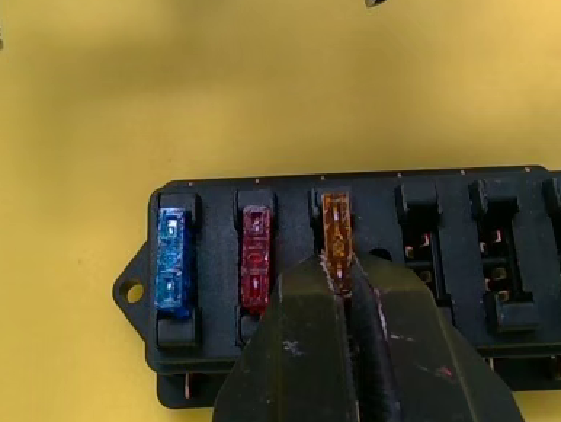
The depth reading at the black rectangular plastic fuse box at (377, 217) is 11.6 cm.
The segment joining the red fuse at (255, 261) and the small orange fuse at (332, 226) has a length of 1.6 cm.
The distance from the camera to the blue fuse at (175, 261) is 10.8 cm.
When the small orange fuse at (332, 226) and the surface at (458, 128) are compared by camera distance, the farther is the surface at (458, 128).
